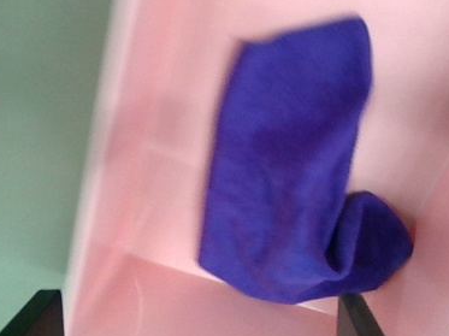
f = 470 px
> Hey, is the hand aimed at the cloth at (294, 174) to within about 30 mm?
no
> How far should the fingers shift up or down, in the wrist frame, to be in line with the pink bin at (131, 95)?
68 mm up
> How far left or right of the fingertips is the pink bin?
50 mm to the left
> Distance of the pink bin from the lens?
277 mm
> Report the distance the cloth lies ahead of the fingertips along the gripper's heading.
168 mm
